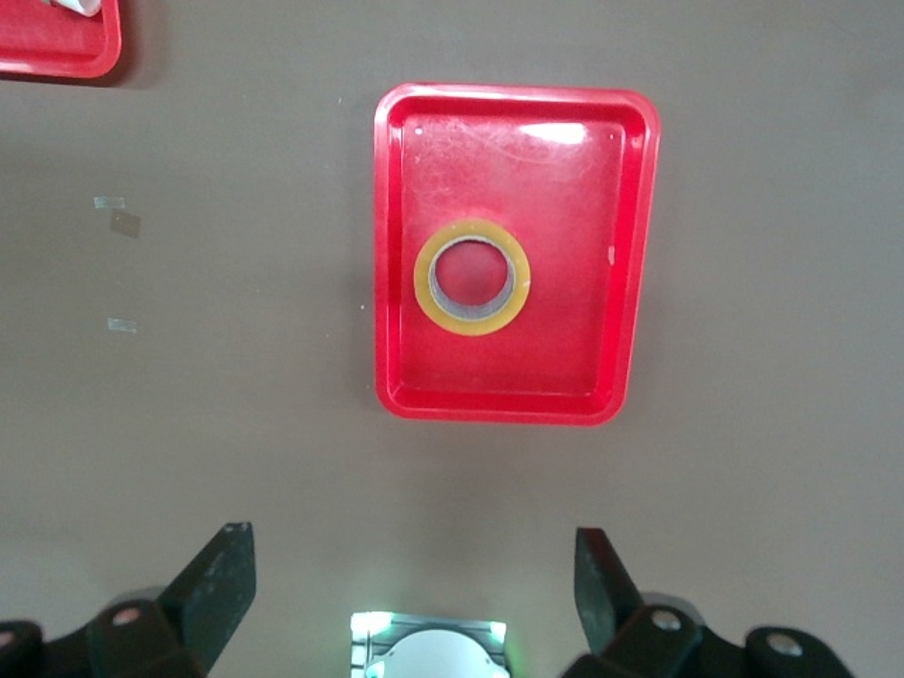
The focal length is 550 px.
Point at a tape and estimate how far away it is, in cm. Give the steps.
Pixel: (473, 277)
Edges: (414, 277), (530, 277)
Apparent size = 530 − 414 = 116 px
Physical size ≈ 11.3 cm
Depth = focal length × physical size ÷ apparent size = 550 × 11.3 ÷ 116 = 53.6 cm
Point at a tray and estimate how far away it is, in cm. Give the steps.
Pixel: (399, 254)
Edges: (505, 421), (519, 88)
Apparent size = √((519 − 505)² + (421 − 88)²) = 333 px
Physical size ≈ 32.9 cm
Depth = focal length × physical size ÷ apparent size = 550 × 32.9 ÷ 333 = 54.3 cm
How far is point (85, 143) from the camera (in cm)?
53.8
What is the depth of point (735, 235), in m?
0.552
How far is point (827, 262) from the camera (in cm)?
55.8
